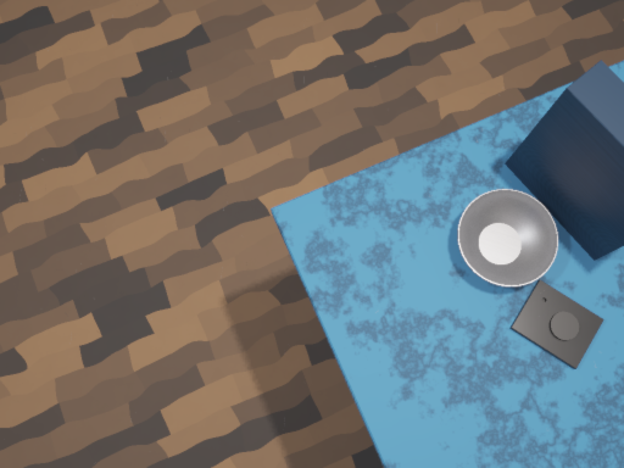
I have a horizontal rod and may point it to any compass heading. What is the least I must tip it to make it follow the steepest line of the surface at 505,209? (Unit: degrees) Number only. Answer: 37
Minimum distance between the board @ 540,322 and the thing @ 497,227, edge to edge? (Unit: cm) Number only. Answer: 1.8
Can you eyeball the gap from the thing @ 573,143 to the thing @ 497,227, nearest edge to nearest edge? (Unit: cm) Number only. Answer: 1.8
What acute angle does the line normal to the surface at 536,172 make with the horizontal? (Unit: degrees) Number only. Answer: 0
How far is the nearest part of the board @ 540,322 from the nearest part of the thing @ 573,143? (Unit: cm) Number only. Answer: 6.5
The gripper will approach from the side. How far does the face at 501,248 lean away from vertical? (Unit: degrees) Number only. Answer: 90
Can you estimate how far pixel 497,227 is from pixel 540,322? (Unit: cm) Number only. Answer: 13.6
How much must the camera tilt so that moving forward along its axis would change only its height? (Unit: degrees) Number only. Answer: 14
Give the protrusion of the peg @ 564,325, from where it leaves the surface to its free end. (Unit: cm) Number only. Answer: 0.6
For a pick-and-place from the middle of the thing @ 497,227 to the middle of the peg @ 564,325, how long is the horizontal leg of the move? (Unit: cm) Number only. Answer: 13.3
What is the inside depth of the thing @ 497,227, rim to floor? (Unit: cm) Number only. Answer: 3.9
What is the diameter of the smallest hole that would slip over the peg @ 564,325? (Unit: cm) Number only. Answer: 3.7
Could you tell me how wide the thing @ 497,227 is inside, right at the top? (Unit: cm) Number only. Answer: 12.6
